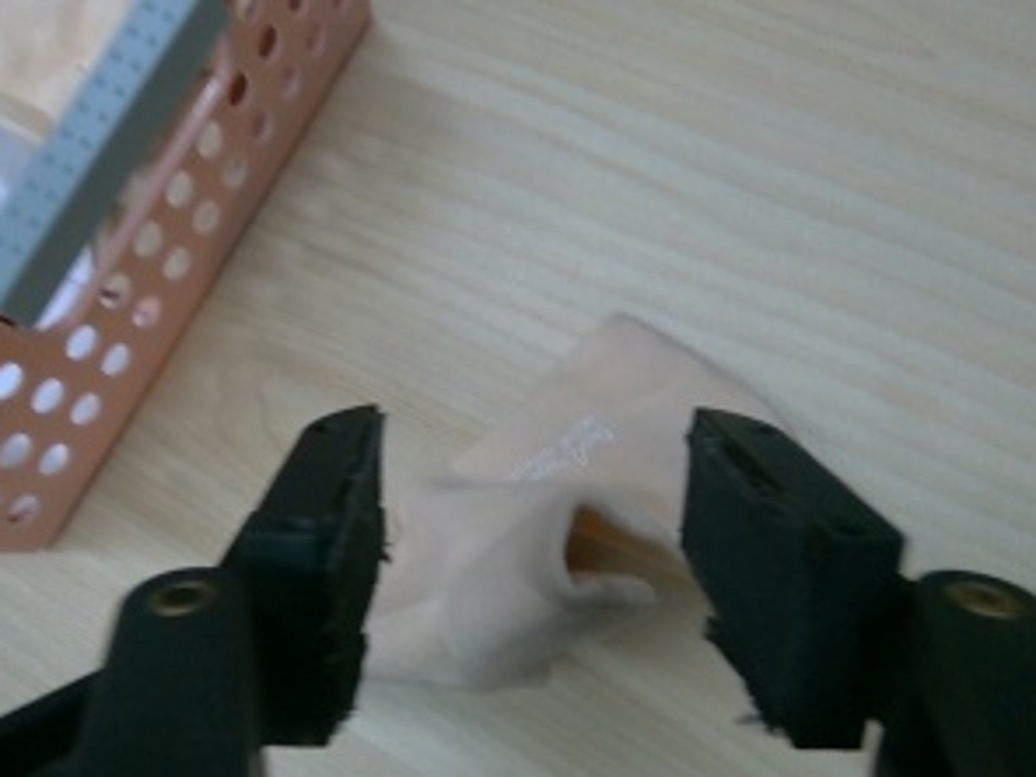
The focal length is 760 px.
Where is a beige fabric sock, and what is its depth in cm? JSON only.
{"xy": [488, 603], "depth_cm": 17.5}
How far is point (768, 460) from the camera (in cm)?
8.6
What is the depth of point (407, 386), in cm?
21.1
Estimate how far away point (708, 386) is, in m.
0.199
